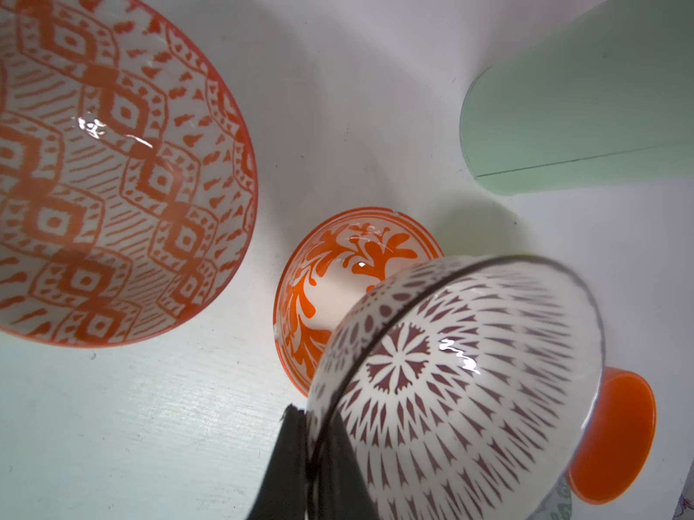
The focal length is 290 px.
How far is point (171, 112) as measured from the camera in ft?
0.407

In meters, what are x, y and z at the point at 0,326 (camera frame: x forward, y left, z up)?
(0.090, 0.122, -0.022)

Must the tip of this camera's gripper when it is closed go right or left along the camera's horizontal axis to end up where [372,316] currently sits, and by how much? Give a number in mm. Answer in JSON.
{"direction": "right", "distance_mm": 17}

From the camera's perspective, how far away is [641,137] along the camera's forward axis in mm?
160

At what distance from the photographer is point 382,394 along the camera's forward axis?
5.73 inches

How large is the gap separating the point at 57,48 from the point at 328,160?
14.9 centimetres

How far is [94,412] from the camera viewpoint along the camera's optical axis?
0.170m

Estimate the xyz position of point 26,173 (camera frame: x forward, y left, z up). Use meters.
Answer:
(0.110, 0.138, 0.035)

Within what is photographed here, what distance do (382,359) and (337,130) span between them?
0.152 meters

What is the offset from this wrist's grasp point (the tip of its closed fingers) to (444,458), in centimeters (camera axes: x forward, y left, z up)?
(4.1, -5.3, -3.3)

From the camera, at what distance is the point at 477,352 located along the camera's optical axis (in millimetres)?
141

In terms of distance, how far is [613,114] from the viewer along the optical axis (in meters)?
0.164

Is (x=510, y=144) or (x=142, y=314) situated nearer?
(x=142, y=314)

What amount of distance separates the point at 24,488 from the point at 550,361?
295 millimetres

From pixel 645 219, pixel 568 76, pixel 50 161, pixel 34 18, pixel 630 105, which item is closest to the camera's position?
pixel 34 18

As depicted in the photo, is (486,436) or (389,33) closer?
(486,436)

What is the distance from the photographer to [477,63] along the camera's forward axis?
0.254 meters

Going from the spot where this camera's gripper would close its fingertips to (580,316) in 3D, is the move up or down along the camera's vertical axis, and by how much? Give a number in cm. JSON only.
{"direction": "up", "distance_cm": 3.1}

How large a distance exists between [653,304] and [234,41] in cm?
50.9

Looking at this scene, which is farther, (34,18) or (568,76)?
(568,76)

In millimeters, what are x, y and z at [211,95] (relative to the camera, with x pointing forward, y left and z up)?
(103, 51, 57)

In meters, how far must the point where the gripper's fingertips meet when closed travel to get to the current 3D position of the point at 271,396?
0.136

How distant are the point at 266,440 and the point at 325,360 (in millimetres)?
170

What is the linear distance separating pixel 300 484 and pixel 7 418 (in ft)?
0.700

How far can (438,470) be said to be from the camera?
134 mm

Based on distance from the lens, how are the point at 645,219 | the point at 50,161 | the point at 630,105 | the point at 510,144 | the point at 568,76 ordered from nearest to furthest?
1. the point at 50,161
2. the point at 630,105
3. the point at 568,76
4. the point at 510,144
5. the point at 645,219

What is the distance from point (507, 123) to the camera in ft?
0.708
